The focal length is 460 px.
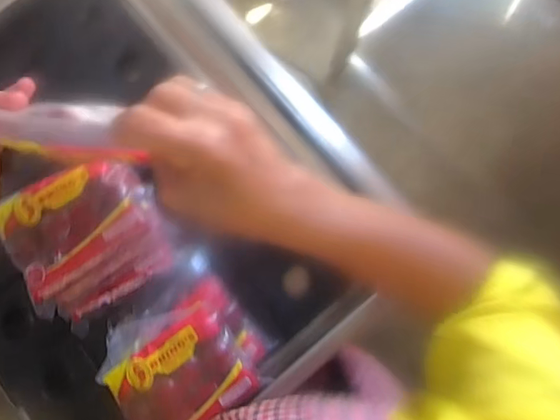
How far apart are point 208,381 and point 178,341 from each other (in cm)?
4.8

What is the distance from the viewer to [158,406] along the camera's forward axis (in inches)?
17.88

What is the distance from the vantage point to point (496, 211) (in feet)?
4.271

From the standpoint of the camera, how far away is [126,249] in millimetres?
457

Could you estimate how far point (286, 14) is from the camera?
1.332 meters

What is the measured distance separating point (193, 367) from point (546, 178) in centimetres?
100.6

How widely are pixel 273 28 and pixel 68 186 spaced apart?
1.075m

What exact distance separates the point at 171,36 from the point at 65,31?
0.456 feet

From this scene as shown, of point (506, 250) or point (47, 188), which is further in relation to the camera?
point (506, 250)

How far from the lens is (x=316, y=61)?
4.448 ft

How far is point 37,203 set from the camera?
44.1cm

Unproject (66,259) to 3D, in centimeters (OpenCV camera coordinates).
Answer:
(-20.4, 4.7, 43.1)

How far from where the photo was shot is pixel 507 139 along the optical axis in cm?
122.4

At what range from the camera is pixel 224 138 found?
0.789 feet

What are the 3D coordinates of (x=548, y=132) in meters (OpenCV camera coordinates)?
(0.622, -0.182, 1.087)

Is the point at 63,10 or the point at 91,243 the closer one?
the point at 91,243

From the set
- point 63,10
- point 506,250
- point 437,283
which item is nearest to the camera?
point 437,283

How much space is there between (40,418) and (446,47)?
1.366 metres

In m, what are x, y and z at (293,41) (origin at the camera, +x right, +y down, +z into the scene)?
(0.039, -0.513, 1.361)

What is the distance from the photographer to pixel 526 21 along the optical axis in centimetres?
114.8

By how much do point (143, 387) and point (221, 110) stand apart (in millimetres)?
320

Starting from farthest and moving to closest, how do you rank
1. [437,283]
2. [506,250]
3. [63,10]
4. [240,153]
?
[506,250]
[63,10]
[437,283]
[240,153]

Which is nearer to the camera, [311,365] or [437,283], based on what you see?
[437,283]
